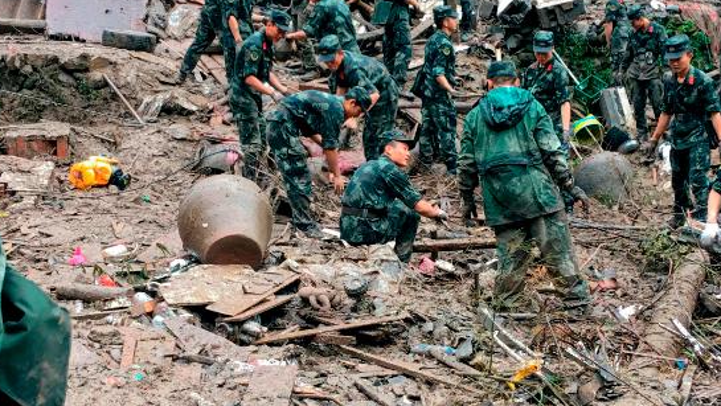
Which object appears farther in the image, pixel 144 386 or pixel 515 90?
pixel 515 90

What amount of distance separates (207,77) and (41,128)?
2149 mm

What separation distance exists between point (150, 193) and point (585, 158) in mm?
4730

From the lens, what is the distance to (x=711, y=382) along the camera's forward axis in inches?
244

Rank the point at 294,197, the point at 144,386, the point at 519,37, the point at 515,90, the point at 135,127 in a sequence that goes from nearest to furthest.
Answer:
the point at 144,386 → the point at 515,90 → the point at 294,197 → the point at 135,127 → the point at 519,37

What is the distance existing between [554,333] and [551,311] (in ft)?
1.56

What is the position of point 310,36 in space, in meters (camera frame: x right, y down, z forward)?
(-0.58, -1.91, 12.38)

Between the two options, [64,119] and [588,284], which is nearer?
[588,284]

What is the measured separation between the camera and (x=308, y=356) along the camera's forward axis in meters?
6.60

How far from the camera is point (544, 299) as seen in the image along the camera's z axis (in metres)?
7.41

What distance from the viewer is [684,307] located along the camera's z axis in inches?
293

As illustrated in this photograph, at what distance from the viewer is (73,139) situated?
1135cm

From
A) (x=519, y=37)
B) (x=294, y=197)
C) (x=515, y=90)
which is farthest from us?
(x=519, y=37)

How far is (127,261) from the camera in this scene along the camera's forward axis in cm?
799

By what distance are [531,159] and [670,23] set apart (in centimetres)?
895

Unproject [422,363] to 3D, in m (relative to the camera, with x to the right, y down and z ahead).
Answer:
(0.38, 0.99, 6.56)

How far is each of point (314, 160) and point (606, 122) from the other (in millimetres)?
4227

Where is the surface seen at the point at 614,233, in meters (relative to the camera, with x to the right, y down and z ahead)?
(2.22, 0.27, 9.34)

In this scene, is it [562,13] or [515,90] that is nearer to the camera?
[515,90]

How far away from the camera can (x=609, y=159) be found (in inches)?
418

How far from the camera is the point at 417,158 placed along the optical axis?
11.8 m

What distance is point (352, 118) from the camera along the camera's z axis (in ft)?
32.1

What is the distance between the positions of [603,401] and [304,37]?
8.14 metres
